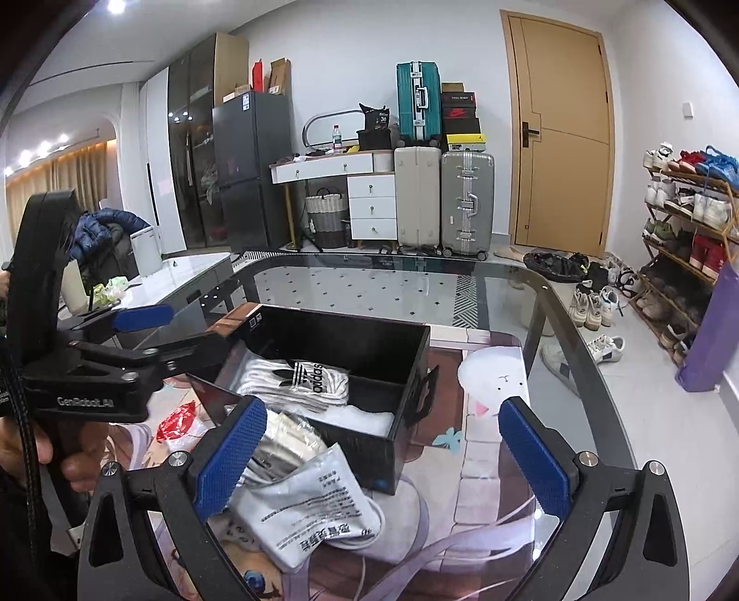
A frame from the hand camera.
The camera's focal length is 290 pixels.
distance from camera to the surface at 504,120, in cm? 164 cm.
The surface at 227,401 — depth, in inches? 7 in.
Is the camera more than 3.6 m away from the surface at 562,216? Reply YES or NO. NO.
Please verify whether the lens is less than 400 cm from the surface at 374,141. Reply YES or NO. YES.
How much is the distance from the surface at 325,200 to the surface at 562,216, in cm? 191 cm.
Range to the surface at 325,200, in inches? 77 in.
